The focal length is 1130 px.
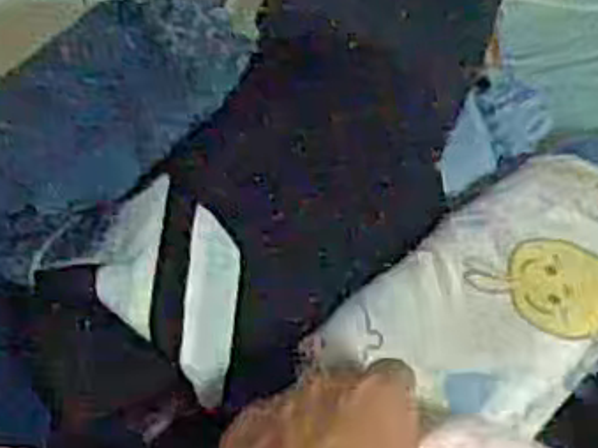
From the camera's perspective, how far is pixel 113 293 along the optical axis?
0.527 metres

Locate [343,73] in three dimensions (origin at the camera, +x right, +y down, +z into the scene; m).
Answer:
(0.027, -0.090, 0.673)

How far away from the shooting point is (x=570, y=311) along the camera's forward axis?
0.575 m

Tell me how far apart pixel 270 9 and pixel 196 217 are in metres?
0.180

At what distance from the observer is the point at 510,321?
56.8 cm

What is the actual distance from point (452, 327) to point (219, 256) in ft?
0.401

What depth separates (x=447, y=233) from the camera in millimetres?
603

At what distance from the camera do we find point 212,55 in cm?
63.9

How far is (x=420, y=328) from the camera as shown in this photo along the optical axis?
559 millimetres

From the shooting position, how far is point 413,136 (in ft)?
2.205

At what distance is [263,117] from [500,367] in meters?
0.196

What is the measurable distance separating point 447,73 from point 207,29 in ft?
0.509

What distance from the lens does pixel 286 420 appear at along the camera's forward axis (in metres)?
0.441

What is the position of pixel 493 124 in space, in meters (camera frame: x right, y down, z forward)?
(0.122, -0.063, 0.701)

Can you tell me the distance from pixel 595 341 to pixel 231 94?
0.787 feet

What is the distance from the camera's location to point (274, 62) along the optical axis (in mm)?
656

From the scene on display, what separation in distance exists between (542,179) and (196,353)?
0.232 metres

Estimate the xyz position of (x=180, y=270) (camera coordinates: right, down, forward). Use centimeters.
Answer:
(-5.5, 2.2, 53.4)
